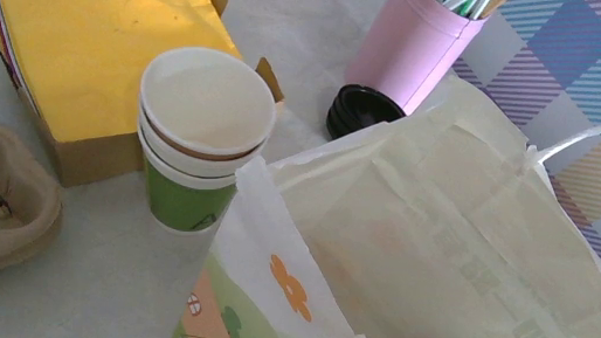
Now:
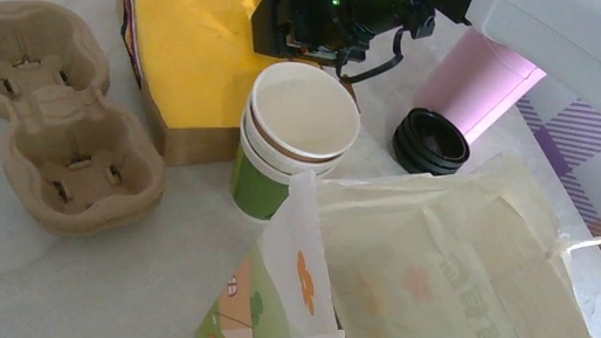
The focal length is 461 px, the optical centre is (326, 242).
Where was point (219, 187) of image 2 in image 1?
[135, 202]
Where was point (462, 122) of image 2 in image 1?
[398, 94]
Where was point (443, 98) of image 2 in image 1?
[375, 72]
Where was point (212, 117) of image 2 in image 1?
[113, 124]
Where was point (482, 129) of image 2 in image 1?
[419, 99]
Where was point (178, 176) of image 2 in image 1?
[84, 195]
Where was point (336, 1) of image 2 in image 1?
moved
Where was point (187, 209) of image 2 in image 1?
[100, 233]
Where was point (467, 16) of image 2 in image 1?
moved
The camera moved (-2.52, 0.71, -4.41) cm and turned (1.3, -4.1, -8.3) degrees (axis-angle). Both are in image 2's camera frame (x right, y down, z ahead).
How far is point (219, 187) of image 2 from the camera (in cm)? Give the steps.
Match in image 1: (135, 202)
Lens distortion: small
Without the rotation = (135, 202) rotated by (-1.3, 4.1, 8.3) degrees = (180, 189)
Shift in x = 180 − 219 = -39 px
Pixels from centre = 180 − 326 = -146 px
Depth = (focal length × move right − pixels from centre × move ahead) / shift = (461 × (-2.52) − (-146) × (-4.41)) / (-39) = (-1161.72 − 643.86) / (-39) = -1805.58 / (-39) = 46.3 cm
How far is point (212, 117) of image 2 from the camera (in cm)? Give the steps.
Match in image 1: (113, 124)
Lens distortion: small
Without the rotation = (113, 124) rotated by (-1.3, 4.1, 8.3) degrees = (170, 112)
Shift in x = 170 − 212 = -42 px
Pixels from centre = 170 − 326 = -156 px
Depth = (focal length × move right − pixels from centre × move ahead) / shift = (461 × (-2.52) − (-156) × (-4.41)) / (-42) = (-1161.72 − 687.96) / (-42) = -1849.68 / (-42) = 44.0 cm
